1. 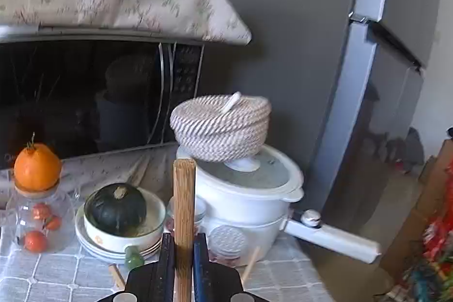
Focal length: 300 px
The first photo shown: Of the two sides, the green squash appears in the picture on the left.
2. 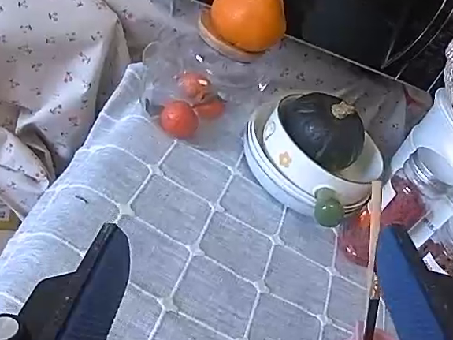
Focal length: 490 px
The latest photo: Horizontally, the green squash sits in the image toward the right.
